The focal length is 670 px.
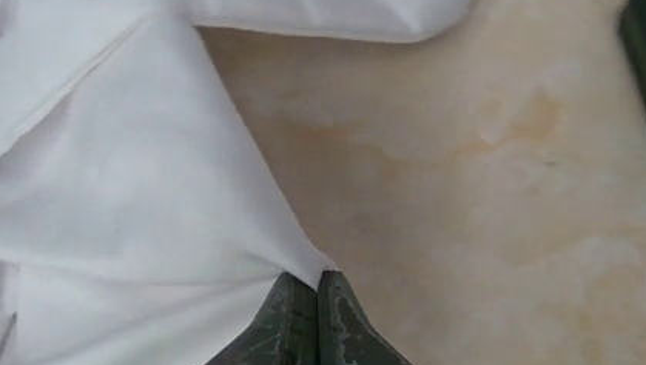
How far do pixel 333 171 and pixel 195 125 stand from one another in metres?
0.057

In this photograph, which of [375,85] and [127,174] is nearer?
[127,174]

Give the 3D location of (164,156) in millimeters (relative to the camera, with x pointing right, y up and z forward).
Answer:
(-49, 8, 207)

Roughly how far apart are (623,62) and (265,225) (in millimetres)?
134

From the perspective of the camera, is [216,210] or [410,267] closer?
[216,210]

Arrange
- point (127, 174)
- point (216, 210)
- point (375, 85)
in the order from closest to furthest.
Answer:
point (216, 210) < point (127, 174) < point (375, 85)

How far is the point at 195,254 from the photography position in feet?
0.646

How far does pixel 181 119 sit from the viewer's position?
207mm

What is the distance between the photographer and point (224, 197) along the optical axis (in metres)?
0.191

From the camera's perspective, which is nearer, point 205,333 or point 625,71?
point 205,333

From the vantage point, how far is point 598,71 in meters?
0.224

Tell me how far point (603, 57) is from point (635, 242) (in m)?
0.064

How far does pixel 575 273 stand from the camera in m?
0.210

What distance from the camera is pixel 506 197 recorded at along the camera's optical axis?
22.2cm

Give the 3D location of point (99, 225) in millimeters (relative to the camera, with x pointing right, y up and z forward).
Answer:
(-73, -14, 218)

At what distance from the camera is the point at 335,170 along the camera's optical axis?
0.787 ft

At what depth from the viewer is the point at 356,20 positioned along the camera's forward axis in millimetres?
230

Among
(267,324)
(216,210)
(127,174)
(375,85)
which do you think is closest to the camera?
(267,324)

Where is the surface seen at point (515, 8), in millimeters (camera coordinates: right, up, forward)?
(69, 62, 238)

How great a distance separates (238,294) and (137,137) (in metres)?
0.063

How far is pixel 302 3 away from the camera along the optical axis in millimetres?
229

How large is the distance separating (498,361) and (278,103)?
0.120 meters

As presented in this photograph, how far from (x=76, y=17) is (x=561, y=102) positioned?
0.173 metres
